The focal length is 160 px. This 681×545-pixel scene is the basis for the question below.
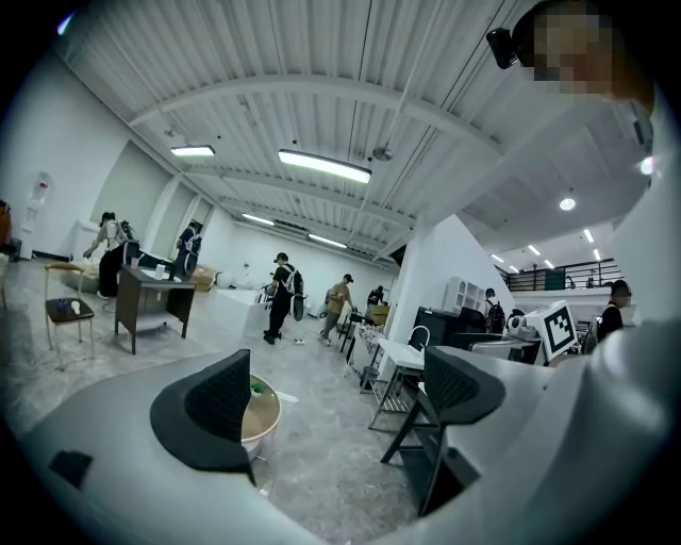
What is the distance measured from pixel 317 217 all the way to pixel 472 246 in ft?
13.77

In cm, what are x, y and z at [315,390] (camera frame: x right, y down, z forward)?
(-30.2, 139.4, 164.5)

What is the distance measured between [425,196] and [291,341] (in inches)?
136.71

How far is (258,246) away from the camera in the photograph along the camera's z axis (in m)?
5.26

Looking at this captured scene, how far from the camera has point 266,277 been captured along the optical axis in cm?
518.3

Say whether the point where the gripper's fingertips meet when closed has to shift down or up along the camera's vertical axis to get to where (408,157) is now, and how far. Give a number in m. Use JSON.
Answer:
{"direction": "up", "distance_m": 1.440}

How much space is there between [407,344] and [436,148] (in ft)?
8.24

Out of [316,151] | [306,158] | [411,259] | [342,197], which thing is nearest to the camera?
[306,158]

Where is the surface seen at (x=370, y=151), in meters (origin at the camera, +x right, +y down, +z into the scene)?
(0.365, -1.489, 1.693)

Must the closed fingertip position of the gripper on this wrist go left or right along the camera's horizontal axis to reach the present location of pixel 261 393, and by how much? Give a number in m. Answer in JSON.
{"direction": "left", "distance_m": 0.480}

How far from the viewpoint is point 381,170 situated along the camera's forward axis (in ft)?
6.50

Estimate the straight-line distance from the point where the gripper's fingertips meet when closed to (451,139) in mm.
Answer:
2075

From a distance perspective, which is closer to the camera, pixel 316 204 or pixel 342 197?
pixel 342 197

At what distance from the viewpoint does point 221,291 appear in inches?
96.20

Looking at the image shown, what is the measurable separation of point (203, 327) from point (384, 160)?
331.1cm

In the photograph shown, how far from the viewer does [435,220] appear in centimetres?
228.7

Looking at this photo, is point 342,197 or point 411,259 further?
point 342,197

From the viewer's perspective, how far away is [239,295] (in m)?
2.72

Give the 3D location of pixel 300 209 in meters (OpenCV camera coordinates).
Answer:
(-1.074, -1.684, 4.042)

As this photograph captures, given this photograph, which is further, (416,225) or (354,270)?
(354,270)

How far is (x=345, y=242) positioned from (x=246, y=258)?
11.493 ft

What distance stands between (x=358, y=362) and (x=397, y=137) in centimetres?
295.0

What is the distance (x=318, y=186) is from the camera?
2806 mm

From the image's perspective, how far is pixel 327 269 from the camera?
211.42 inches

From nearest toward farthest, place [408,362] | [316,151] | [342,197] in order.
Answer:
[408,362] < [316,151] < [342,197]

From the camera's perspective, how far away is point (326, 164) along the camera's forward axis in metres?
1.72

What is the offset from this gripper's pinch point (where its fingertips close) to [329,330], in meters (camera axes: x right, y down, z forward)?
(-0.278, 1.283, 3.459)
